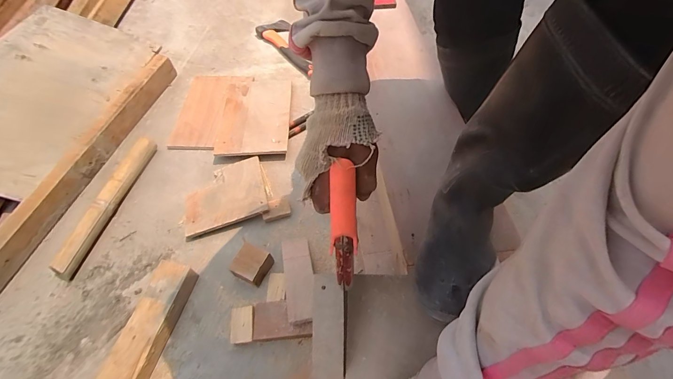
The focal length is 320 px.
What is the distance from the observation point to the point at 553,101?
297 mm

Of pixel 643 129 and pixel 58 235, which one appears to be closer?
pixel 643 129

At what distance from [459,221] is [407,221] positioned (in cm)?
14.9

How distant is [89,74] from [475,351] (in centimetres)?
129.6

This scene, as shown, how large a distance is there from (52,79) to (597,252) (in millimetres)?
1348

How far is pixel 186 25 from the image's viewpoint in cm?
129.7

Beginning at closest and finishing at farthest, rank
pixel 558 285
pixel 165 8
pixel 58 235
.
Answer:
pixel 558 285 < pixel 58 235 < pixel 165 8

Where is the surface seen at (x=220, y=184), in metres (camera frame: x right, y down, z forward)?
(-0.304, -0.014, 0.846)

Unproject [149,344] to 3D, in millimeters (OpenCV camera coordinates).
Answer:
(-360, 299, 621)

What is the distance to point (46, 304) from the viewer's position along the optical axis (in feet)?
2.364

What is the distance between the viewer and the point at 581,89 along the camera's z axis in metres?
0.272

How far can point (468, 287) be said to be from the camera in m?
0.394

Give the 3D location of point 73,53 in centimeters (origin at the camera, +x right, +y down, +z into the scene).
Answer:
(-87.5, -45.2, 107.2)

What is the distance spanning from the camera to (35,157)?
2.777 feet

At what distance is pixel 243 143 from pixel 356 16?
0.637 meters

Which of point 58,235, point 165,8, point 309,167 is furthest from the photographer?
point 165,8

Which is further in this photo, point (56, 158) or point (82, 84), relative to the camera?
point (82, 84)

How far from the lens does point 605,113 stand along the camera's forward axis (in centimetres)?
25.8

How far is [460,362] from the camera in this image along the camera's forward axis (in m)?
0.264

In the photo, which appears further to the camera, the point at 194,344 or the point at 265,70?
the point at 265,70

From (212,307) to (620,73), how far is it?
29.35 inches

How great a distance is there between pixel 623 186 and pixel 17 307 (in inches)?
41.81

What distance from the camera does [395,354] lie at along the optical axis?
397 millimetres
